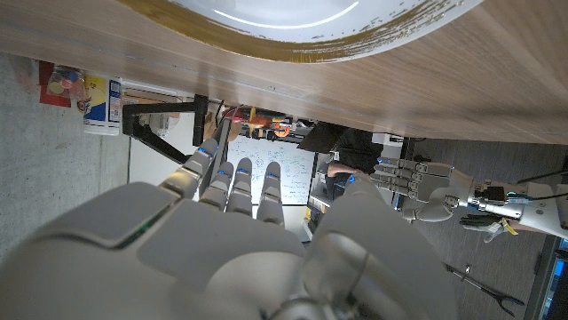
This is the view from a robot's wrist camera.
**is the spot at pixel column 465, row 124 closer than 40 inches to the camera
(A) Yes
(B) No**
(A) Yes

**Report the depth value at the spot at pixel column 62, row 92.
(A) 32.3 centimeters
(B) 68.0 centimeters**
(B) 68.0 centimeters

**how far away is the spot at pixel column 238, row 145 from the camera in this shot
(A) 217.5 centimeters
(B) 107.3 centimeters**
(A) 217.5 centimeters

